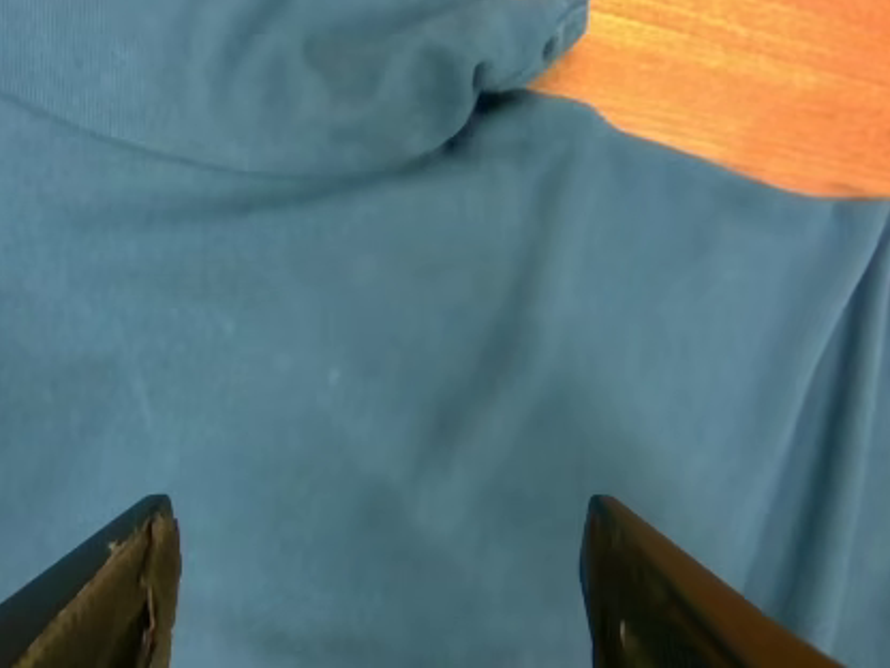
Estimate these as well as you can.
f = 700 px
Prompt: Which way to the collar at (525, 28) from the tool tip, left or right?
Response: Right, that's it.

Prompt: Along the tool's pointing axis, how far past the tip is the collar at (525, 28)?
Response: The collar at (525, 28) is 20.5 centimeters ahead.

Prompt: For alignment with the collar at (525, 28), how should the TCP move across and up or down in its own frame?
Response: It's 5.2 centimeters to the right and 4.4 centimeters up.

